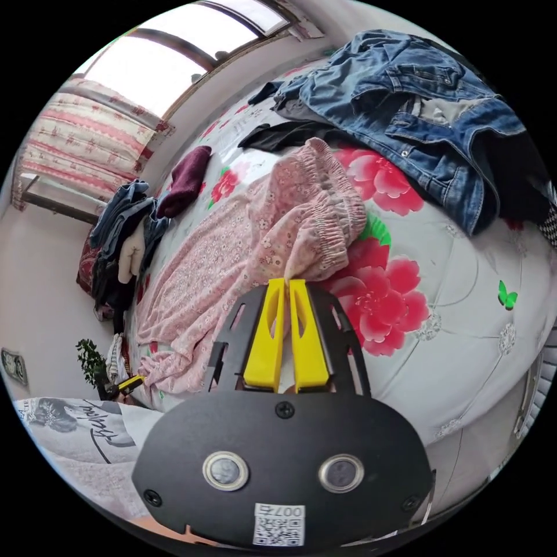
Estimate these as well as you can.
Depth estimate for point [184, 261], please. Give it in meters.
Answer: Point [184, 261] sits about 0.380 meters away.
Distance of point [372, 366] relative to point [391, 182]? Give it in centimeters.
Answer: I get 22.3 centimeters.
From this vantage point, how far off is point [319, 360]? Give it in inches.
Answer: Estimated at 2.6 inches.
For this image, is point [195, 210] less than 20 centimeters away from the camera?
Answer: nope
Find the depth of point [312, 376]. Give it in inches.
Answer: The depth is 2.4 inches.
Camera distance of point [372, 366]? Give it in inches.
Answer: The depth is 5.4 inches.
